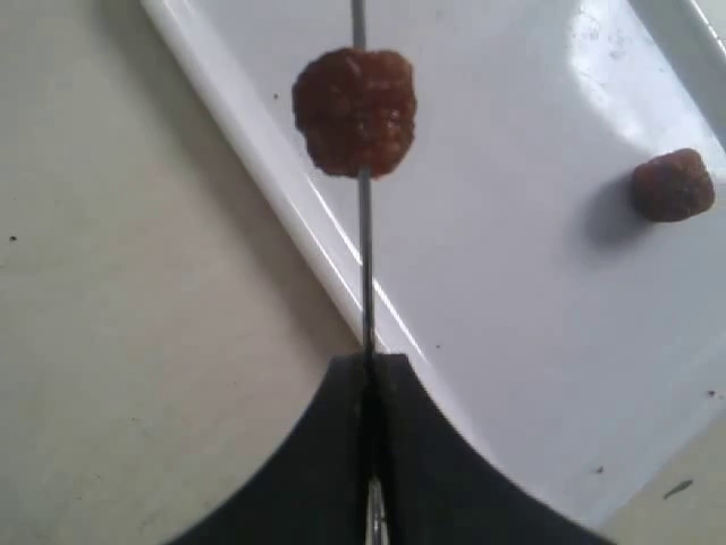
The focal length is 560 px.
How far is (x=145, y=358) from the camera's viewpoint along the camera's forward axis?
0.180 meters

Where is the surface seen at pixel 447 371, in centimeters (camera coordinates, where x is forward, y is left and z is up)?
(19.8, -3.1, -4.4)

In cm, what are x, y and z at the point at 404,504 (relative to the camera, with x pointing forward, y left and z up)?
(6.6, -0.5, -3.0)

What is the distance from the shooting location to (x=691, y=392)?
0.217 m

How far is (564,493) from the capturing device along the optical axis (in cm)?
20.0

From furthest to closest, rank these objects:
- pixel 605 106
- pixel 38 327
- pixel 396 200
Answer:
pixel 605 106 > pixel 396 200 > pixel 38 327

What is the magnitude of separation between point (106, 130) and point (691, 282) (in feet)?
0.740

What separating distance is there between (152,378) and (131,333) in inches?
0.63

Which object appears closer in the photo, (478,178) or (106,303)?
(106,303)

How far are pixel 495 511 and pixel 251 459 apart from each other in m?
0.134

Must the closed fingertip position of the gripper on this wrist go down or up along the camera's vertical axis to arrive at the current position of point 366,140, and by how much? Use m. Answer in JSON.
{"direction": "up", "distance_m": 0.051}

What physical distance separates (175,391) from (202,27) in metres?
0.124

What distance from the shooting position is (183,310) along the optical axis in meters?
0.184

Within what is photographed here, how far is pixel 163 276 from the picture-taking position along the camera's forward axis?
0.184m

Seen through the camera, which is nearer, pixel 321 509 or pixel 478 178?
pixel 321 509

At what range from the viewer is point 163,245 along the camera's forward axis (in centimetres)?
18.6

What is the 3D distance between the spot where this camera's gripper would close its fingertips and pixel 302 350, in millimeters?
74

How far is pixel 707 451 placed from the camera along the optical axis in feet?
0.712

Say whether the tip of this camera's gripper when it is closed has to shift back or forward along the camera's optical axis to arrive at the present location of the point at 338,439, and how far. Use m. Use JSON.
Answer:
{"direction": "back", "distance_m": 0.037}

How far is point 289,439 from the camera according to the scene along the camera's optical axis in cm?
8.4

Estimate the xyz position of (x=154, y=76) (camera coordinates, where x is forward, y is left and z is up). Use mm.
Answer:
(193, 71, 59)

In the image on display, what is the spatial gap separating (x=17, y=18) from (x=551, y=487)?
243 mm

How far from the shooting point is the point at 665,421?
8.40 inches

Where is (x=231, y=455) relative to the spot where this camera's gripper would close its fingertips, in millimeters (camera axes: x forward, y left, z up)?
(61, 43, -35)

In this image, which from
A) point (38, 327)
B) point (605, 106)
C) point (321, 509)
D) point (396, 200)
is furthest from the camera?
point (605, 106)

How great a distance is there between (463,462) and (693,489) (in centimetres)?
18.8

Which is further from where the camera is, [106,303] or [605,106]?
[605,106]
